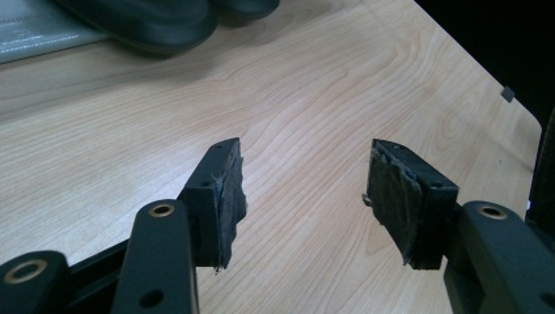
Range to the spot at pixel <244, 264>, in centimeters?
Estimated at 17.0 cm.

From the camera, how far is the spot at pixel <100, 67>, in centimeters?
Estimated at 19.3 cm.

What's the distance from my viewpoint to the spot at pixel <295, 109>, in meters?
About 0.253 m.

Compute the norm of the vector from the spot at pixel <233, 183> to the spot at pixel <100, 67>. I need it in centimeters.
They're about 16.3 cm apart.

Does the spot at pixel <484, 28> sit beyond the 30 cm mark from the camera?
Yep.

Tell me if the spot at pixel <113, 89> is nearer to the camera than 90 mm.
Nope.

